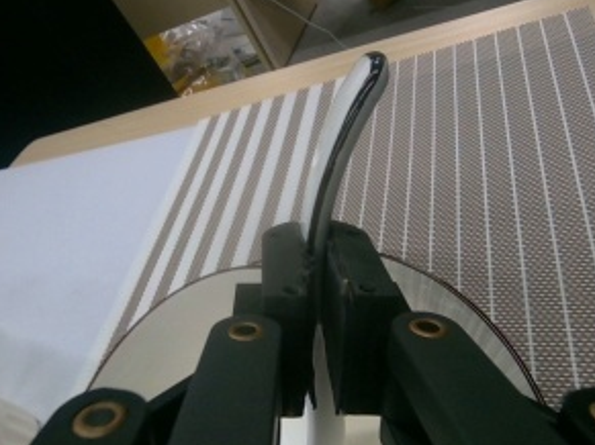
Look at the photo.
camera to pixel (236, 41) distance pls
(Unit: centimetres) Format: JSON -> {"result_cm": 206.3}
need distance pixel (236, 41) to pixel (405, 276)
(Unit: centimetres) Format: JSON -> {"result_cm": 210.1}
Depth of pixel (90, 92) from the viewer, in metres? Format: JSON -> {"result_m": 1.249}
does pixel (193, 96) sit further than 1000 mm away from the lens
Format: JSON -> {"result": false}
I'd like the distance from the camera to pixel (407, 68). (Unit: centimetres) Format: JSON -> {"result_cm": 31.9}
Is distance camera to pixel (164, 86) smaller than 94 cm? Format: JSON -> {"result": false}
